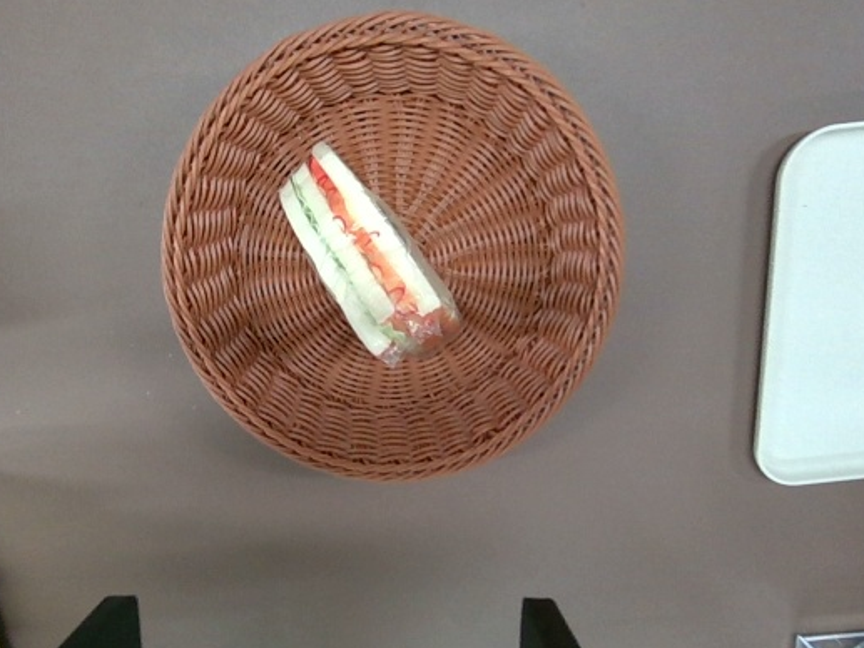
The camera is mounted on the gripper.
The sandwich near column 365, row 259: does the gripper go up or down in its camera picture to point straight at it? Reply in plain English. Direction: up.
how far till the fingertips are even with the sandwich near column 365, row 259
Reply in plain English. 21.9 centimeters.
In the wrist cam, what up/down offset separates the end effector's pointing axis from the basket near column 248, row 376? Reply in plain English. I'd say 1.9 centimeters up.
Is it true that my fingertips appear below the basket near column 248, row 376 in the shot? Yes.
